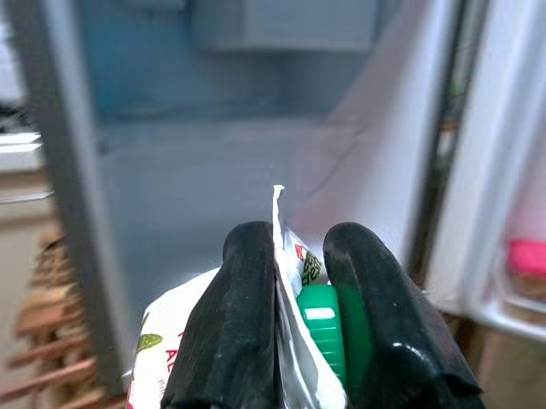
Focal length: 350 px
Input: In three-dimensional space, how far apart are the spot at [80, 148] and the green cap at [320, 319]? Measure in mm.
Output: Somewhere around 239 mm.
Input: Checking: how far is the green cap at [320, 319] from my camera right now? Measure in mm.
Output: Looks like 71 mm.
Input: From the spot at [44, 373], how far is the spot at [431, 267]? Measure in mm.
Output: Roughly 464 mm in a straight line.
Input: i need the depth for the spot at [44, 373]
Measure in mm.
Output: 375 mm.
